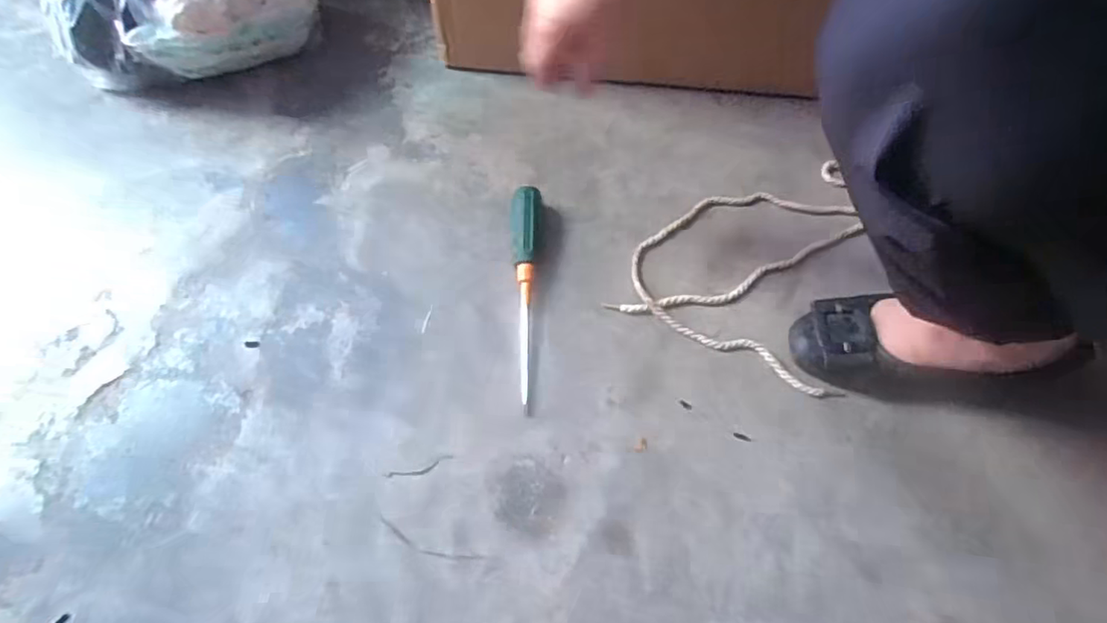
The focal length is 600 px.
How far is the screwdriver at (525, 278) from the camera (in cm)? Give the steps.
Edge pixels: (535, 186), (522, 405)
Actual span across the view ≈ 20.6 cm
Span in the image = √((535 − 522)² + (405 − 186)²) = 219 px
Distance from the camera = focal length × actual span ÷ span in the image = 600 × 20.6 ÷ 219 = 56.4 cm
